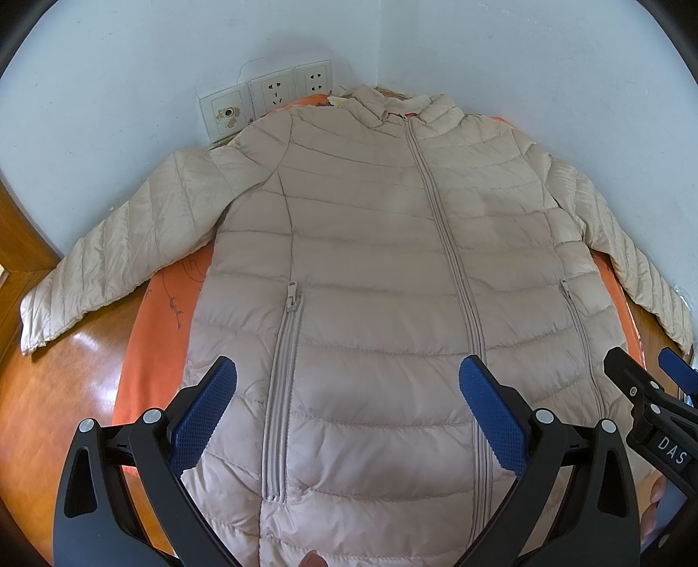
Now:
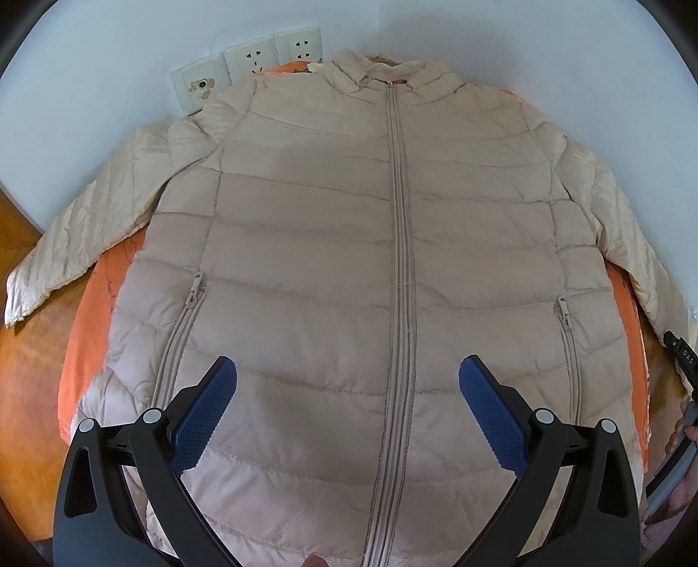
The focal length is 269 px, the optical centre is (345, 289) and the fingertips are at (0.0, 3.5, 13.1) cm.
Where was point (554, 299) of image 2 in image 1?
[558, 282]
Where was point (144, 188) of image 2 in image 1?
[206, 208]
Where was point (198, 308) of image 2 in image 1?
[301, 311]
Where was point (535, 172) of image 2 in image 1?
[531, 189]
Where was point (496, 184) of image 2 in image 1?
[504, 202]
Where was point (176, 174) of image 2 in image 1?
[239, 196]
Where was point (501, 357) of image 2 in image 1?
[532, 322]
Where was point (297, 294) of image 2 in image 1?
[391, 290]
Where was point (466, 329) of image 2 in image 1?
[507, 305]
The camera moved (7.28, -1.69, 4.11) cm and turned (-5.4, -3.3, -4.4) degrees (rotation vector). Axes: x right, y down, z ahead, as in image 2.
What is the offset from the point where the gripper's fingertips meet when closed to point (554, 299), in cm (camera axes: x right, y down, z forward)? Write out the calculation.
Match in image 1: (558, 282)
Lens distortion: too large to triangulate
Depth by eye ~ 15.2 cm
Right of the camera ~ 15.2 cm
Down from the camera ~ 0.8 cm
From the fingertips = (right, down, depth) - fingertips = (15.2, 0.8, 15.2) - (0.0, 3.5, 13.1) = (15.2, -2.7, 2.1) cm
Between the fingers? no
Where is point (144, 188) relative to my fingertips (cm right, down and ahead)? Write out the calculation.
Match in image 1: (206, 208)
Lens distortion: too large to triangulate
Depth by eye ~ 18.6 cm
Right of the camera ~ -18.8 cm
Down from the camera ~ -9.4 cm
From the fingertips = (right, down, depth) - fingertips = (-18.8, -9.4, 18.6) - (0.0, 3.5, 13.1) = (-18.8, -12.9, 5.5) cm
Between the fingers? no
